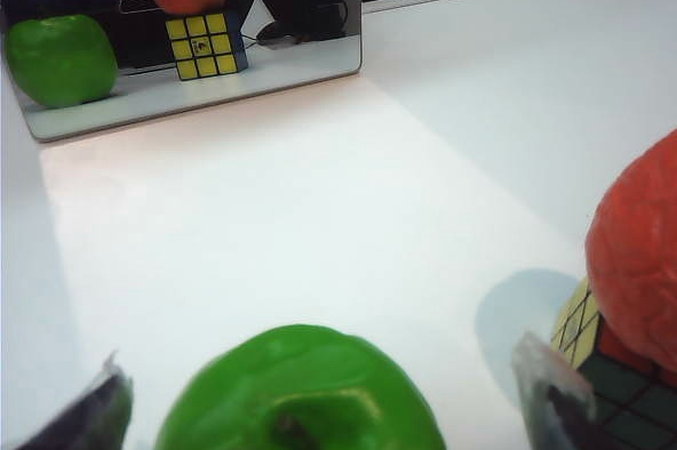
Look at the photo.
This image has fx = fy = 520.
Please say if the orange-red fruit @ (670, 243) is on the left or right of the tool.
Right

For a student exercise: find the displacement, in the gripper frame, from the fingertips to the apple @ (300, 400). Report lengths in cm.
Left: 0.9 centimeters / down: 2.6 centimeters / forward: 2.0 centimeters

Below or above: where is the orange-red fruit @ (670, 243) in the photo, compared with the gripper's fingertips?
Above

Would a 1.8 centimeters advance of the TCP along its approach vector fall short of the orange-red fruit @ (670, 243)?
Yes

